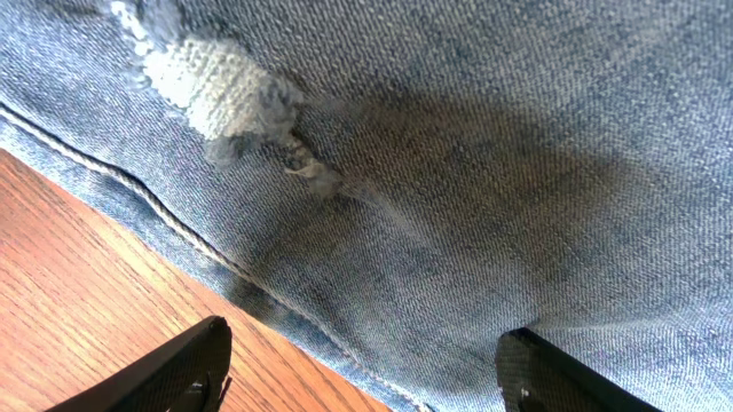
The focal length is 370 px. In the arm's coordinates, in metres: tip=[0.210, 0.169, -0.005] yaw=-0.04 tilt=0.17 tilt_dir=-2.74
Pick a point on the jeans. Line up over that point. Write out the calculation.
Jeans: at (518, 120)
Spot straight below the gripper: (365, 332)
Gap right in the image: about 0.027 m
Gap up in the image: about 0.058 m
Image right, in the arm's axes = (cos(yaw), sin(yaw)) = (cos(-0.04), sin(-0.04)) = (0.999, -0.040)
Image up, in the arm's axes = (-sin(yaw), cos(yaw)) = (0.040, 0.999)
Move = gap right * image right + gap up * image up = 0.027 * (0.999, -0.040) + 0.058 * (0.040, 0.999) = (0.029, 0.057) m
Goal = tip + move = (0.210, 0.169) + (0.029, 0.057) = (0.239, 0.226) m
Distance to move = sqrt(0.029^2 + 0.057^2) = 0.064 m
Already lined up (within 0.02 m)? 0.064 >= 0.02, so no
